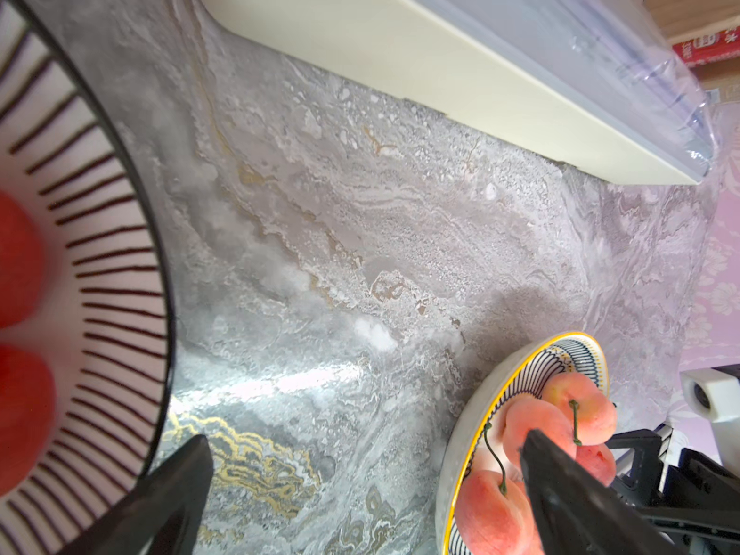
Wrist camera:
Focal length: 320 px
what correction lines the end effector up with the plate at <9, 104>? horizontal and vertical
0.081 metres left, 0.087 metres up
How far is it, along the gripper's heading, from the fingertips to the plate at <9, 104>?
approximately 0.017 metres
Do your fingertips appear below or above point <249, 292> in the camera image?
below
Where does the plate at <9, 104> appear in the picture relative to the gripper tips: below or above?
above
